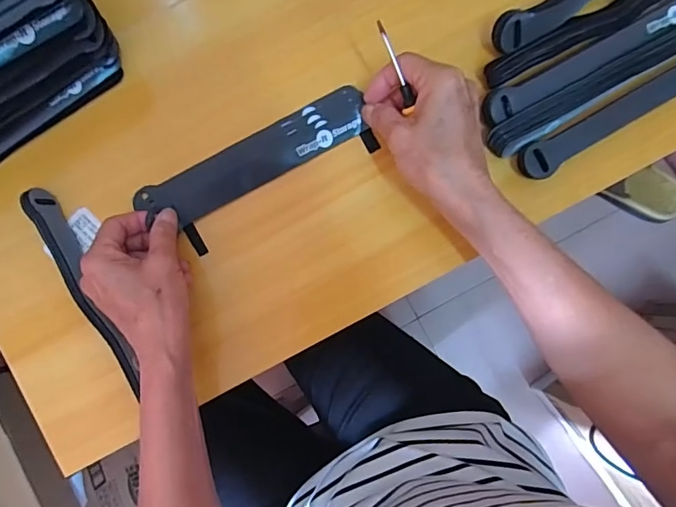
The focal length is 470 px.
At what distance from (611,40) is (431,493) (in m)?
0.369

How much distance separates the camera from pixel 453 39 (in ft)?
1.335

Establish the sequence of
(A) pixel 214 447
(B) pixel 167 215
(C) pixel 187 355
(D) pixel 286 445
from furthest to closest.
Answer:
(D) pixel 286 445
(A) pixel 214 447
(B) pixel 167 215
(C) pixel 187 355

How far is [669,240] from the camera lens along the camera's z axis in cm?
89.9

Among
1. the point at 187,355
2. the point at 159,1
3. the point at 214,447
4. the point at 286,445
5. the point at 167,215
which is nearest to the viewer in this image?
the point at 187,355

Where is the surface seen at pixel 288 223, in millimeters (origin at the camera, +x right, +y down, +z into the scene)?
(-41, -23, 378)

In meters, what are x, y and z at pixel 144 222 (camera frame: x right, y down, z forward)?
(-0.150, -0.023, 0.352)

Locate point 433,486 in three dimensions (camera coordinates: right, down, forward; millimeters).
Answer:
(74, 182, 353)

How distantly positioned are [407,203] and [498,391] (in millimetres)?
615

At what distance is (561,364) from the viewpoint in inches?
12.94

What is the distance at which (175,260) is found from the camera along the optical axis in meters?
0.326

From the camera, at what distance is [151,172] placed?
1.256 feet

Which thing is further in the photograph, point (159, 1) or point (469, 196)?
point (159, 1)

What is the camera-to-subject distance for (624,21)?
398 mm

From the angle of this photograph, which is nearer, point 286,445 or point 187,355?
point 187,355

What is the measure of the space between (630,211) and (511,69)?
64.0cm

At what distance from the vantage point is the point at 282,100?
1.287ft

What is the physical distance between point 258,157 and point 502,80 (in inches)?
7.72

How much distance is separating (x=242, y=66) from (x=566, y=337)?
0.320 m

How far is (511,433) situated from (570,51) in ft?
1.076

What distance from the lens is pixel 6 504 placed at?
470mm

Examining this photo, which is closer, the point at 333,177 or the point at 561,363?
the point at 561,363

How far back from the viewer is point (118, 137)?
1.270ft
